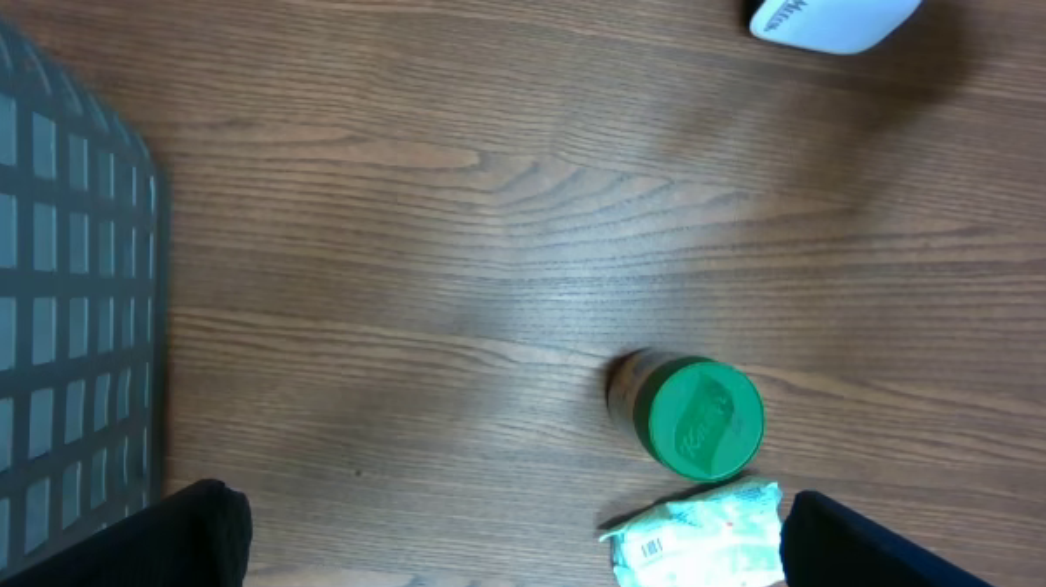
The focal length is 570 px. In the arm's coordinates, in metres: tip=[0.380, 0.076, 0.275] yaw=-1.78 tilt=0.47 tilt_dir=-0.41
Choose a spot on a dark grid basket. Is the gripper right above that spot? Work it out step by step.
Dark grid basket: at (58, 182)
Going straight down, the gripper lands at: (468, 366)
Gap right in the picture ≈ -0.170 m
Gap up in the picture ≈ 0.088 m
Picture right, in the arm's axes = (cos(yaw), sin(yaw)) = (cos(-1.78), sin(-1.78)) = (-0.208, -0.978)
Picture up, in the arm's axes = (-sin(yaw), cos(yaw)) = (0.978, -0.208)
Move = gap right × picture right + gap up × picture up = -0.170 × (-0.208, -0.978) + 0.088 × (0.978, -0.208) = (0.121, 0.148) m
Target = tip + move = (0.380, 0.076) + (0.121, 0.148) = (0.501, 0.224) m
Length of the move = √(0.121² + 0.148²) = 0.191 m
Lined up (within 0.02 m)? 0.191 ≥ 0.02, so no
